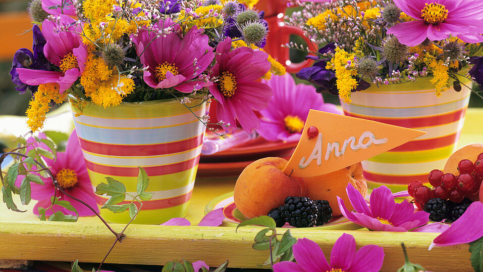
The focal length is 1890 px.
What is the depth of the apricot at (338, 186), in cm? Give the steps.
Endpoints: (305, 196), (365, 179)
Real span: about 4.1 cm
Span in the image = sqrt((365 - 305)^2 + (196 - 179)^2) = 62 px
Depth = focal length * real span / span in the image = 1890 * 4.1 / 62 = 125.0 cm
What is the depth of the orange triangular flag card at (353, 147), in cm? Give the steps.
Endpoints: (308, 111), (425, 132)
Real span: about 7.8 cm
Span in the image = sqrt((425 - 308)^2 + (132 - 111)^2) = 119 px
Depth = focal length * real span / span in the image = 1890 * 7.8 / 119 = 123.9 cm
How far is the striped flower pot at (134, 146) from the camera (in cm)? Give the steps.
Endpoints: (75, 127), (205, 127)
Real span: about 8.7 cm
Span in the image = 205 - 75 = 130 px
Depth = focal length * real span / span in the image = 1890 * 8.7 / 130 = 126.5 cm
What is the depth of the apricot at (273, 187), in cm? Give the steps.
Endpoints: (238, 209), (302, 178)
Real span: about 4.7 cm
Span in the image = sqrt((302 - 238)^2 + (209 - 178)^2) = 71 px
Depth = focal length * real span / span in the image = 1890 * 4.7 / 71 = 125.1 cm
